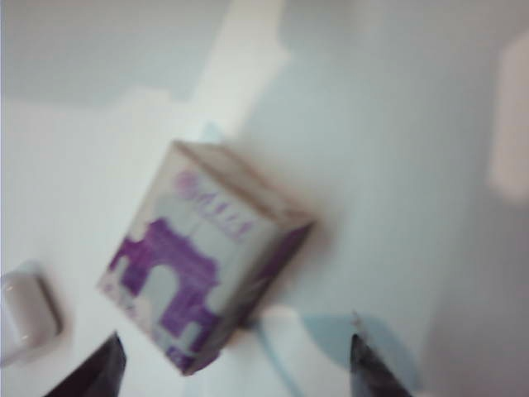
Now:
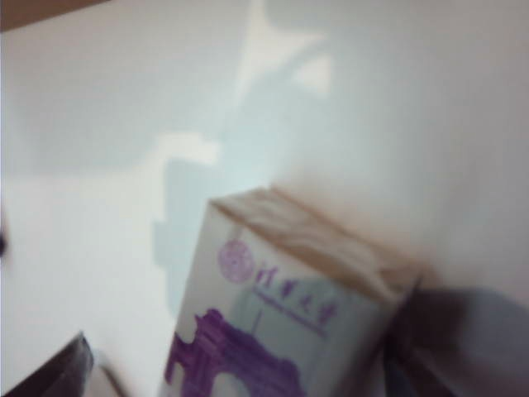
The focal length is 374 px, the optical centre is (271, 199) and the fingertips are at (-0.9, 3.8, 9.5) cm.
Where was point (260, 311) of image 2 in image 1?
[198, 222]
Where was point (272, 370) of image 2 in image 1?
[199, 265]
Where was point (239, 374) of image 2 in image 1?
[173, 266]
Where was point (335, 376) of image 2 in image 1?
[241, 271]
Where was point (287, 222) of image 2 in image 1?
[229, 168]
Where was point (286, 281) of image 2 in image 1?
[220, 204]
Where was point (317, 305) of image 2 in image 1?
[238, 222]
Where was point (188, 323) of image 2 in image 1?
[139, 227]
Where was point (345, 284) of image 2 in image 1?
[259, 210]
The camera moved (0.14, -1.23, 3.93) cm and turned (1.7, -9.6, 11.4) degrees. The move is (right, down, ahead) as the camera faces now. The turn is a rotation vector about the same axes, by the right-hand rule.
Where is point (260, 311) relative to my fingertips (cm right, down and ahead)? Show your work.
Same point in image 1: (198, 222)
Lens distortion: small
Corrected for the turn = (198, 222) rotated by (-1.7, 9.6, -11.4) degrees = (268, 240)
Parallax in y = 240 - 311 = -71 px
Pixels from centre = 240 - 199 = 41 px
Depth = (focal length * move down - pixels from centre * move ahead) / parallax = (374 * (-1.23) - 41 * 3.93) / (-71) = (-460.02 - 161.13) / (-71) = -621.15 / (-71) = 8.7 cm
Right of the camera = (x - centre x) * depth / focal length = (260 - 271) * 8.7 / 374 = -0.3 cm
Down from the camera = (y - centre y) * depth / focal length = (311 - 199) * 8.7 / 374 = 2.6 cm
From the fingertips = (right, down, depth) - fingertips = (-0.3, 2.6, 8.7) - (-0.9, 3.8, 9.5) = (0.6, -1.2, -0.8) cm
Between the fingers? maybe
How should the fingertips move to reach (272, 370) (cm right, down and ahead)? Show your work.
Same point in image 1: (199, 265)
Lens distortion: small
Corrected for the turn = (199, 265) rotated by (-1.7, 9.6, -11.4) degrees = (277, 282)
Parallax in y = 282 - 370 = -88 px
Pixels from centre = 282 - 199 = 83 px
Depth = (focal length * move down - pixels from centre * move ahead) / parallax = (374 * (-1.23) - 83 * 3.93) / (-88) = (-460.02 - 326.19) / (-88) = -786.21 / (-88) = 8.9 cm
Right of the camera = (x - centre x) * depth / focal length = (272 - 271) * 8.9 / 374 = 0.0 cm
Down from the camera = (y - centre y) * depth / focal length = (370 - 199) * 8.9 / 374 = 4.1 cm
From the fingertips = (right, down, depth) - fingertips = (0.0, 4.1, 8.9) - (-0.9, 3.8, 9.5) = (0.9, 0.3, -0.6) cm
Between the fingers? yes
